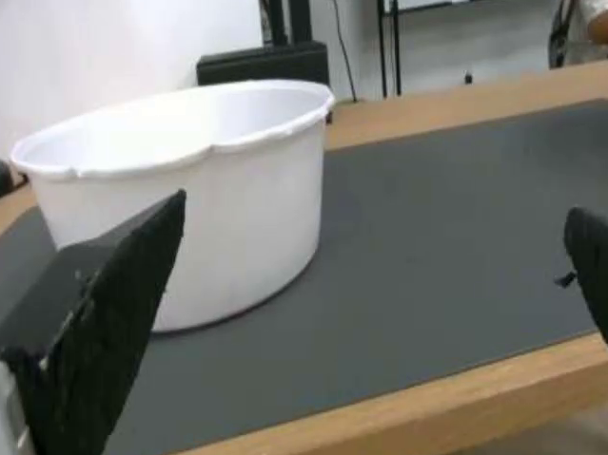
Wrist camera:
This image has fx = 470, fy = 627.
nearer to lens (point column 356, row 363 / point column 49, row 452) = point column 49, row 452
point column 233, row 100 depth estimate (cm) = 46.4
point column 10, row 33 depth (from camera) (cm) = 76.3
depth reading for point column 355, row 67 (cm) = 297.2
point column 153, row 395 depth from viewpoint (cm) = 27.5
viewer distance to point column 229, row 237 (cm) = 30.2
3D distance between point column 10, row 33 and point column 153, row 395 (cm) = 69.1
